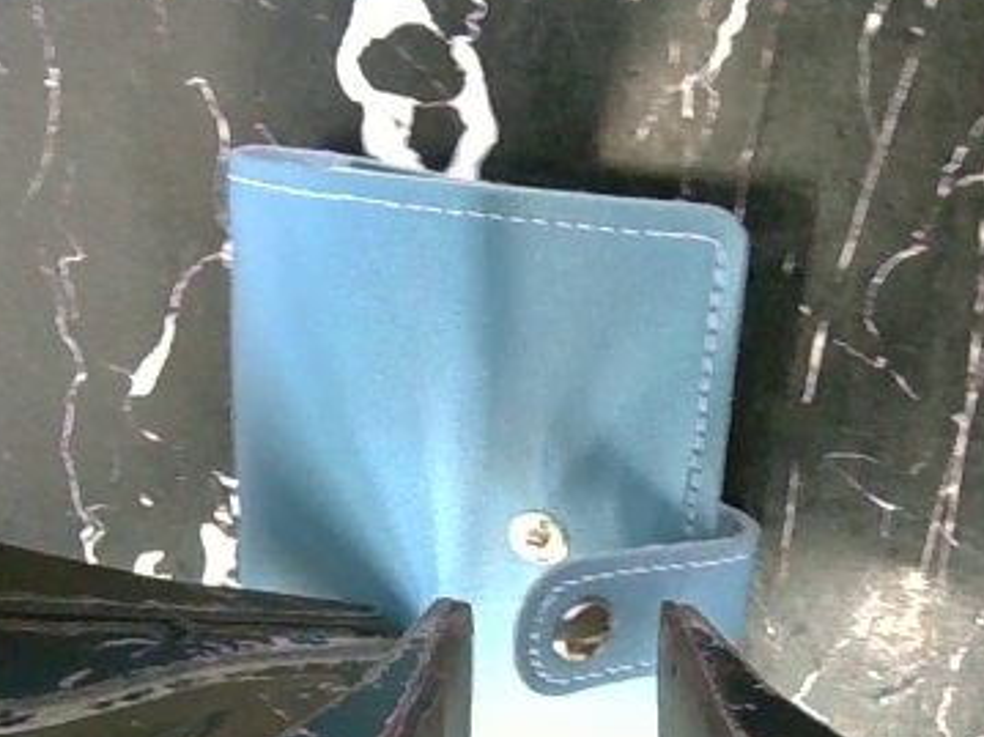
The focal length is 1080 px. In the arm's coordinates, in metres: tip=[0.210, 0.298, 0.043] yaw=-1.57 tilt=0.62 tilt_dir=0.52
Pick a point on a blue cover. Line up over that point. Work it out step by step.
Blue cover: at (470, 354)
Where the gripper would land: (575, 627)
Gap right in the picture ≈ -0.018 m
Gap up in the picture ≈ 0.036 m
Picture right, in the arm's axes = (cos(yaw), sin(yaw)) = (cos(-1.57), sin(-1.57)) = (0.001, -1.000)
Picture up, in the arm's axes = (-sin(yaw), cos(yaw)) = (1.000, 0.001)
Move = gap right · picture right + gap up · picture up = -0.018 · (0.001, -1.000) + 0.036 · (1.000, 0.001) = (0.036, 0.018) m
Target = tip + move = (0.210, 0.298) + (0.036, 0.018) = (0.246, 0.316) m
Length of the move = √(0.036² + 0.018²) = 0.040 m
Already lined up (within 0.02 m)? 0.040 ≥ 0.02, so no
